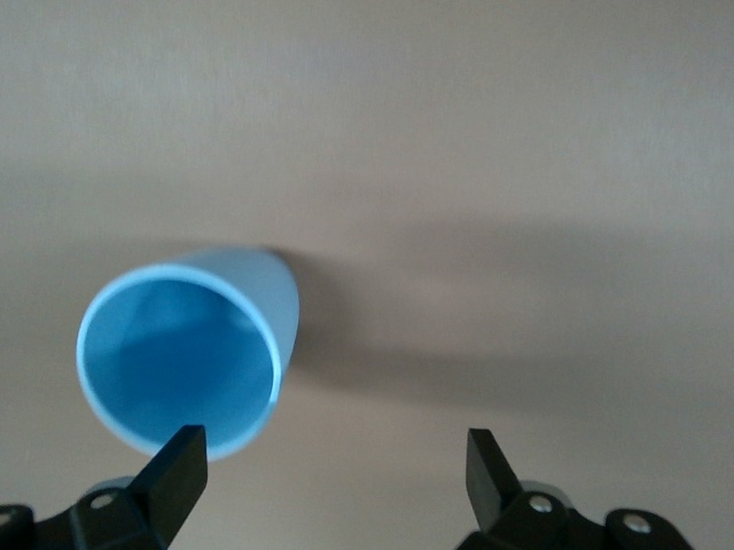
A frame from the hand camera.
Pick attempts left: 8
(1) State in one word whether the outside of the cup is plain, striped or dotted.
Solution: Plain
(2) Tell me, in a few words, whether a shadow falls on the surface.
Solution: Yes, there is a shadow.
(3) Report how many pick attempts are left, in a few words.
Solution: 8 pick attempts left
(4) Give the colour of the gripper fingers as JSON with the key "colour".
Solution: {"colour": "black"}
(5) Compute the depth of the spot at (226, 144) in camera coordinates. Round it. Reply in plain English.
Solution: It's about 24 centimeters away.
